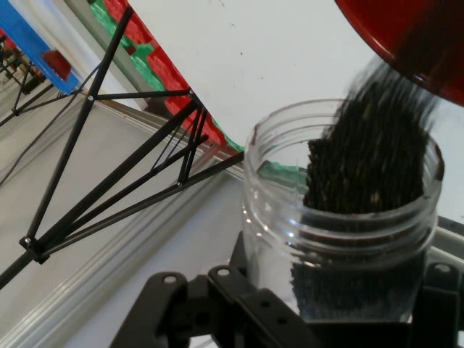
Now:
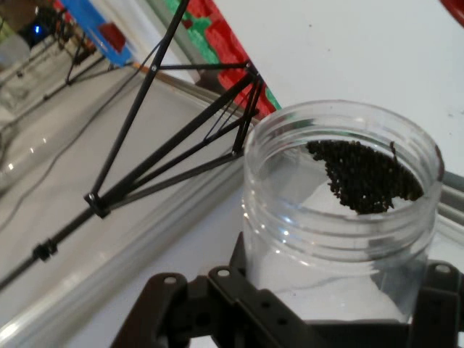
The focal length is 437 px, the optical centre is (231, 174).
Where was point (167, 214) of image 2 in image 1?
[116, 250]
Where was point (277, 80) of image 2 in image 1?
[218, 107]
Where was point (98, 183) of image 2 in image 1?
[36, 224]
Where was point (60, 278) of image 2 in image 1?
[4, 326]
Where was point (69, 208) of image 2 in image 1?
[16, 246]
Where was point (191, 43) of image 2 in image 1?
[135, 69]
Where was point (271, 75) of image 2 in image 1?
[212, 102]
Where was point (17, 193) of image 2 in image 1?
out of view
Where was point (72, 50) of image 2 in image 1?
[20, 78]
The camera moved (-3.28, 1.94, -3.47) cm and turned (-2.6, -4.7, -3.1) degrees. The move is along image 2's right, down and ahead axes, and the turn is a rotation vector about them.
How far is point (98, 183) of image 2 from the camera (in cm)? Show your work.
Match in image 1: (36, 224)
Lens distortion: small
Corrected for the turn = (36, 224) rotated by (2.6, 4.7, 3.1) degrees = (76, 193)
Shift in x = 76 − 98 = -22 px
Pixels from centre = 76 − 231 = -155 px
Depth = (focal length × move right − pixels from centre × move ahead) ÷ shift = (437 × (-3.28) − (-155) × (-3.47)) ÷ (-22) = (-1433.36 − 537.85) ÷ (-22) = -1971.21 ÷ (-22) = 89.6 cm
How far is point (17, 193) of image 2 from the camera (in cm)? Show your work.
Match in image 1: out of view, so can't triangulate
Estimated depth ≈ 241.5 cm
